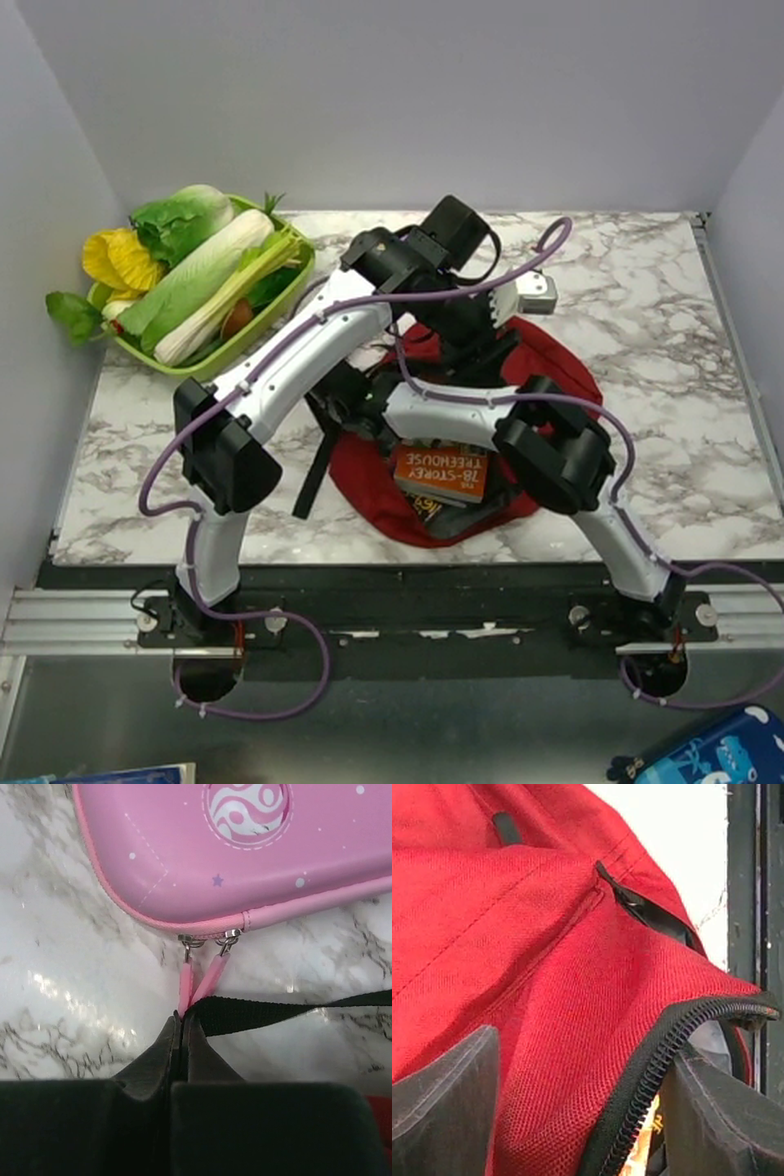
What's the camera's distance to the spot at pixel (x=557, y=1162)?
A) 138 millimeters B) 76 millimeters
A
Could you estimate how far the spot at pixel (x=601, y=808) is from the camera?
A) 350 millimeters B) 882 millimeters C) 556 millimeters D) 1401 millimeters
A
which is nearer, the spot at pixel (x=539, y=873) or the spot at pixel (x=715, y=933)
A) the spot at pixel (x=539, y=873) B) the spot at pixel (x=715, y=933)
A
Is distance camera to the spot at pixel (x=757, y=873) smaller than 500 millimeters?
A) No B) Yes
B
